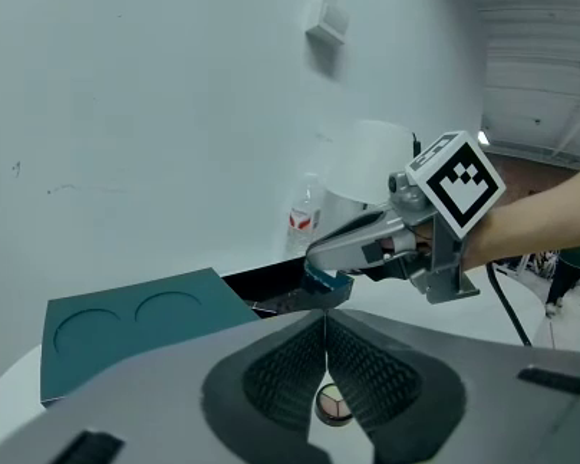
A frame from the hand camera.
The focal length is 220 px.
Input: Is it the case that the compact seen at (333, 404) lies farther from the camera than the surface at (253, 256)?
Output: no
Input: From this vantage point, how far off is the surface at (251, 15)? (Unit: mm) Write numbers in words.
Output: two hundred eighty-three millimetres
Input: From this vantage point, how far off is the surface at (412, 209)? (Unit: mm) Write numbers in words.
Output: one hundred seventy-four millimetres
Input: depth check: the surface at (132, 270) vs the surface at (273, 211), which is farther
Output: the surface at (273, 211)
